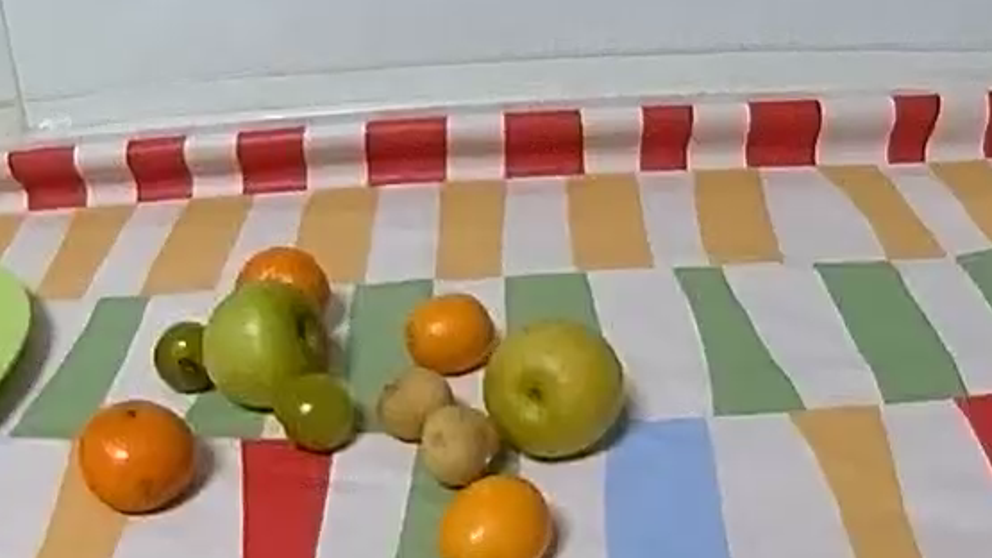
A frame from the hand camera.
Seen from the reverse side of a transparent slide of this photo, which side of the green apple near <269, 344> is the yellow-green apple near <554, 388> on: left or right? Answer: left
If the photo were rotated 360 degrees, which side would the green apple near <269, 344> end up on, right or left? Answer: left
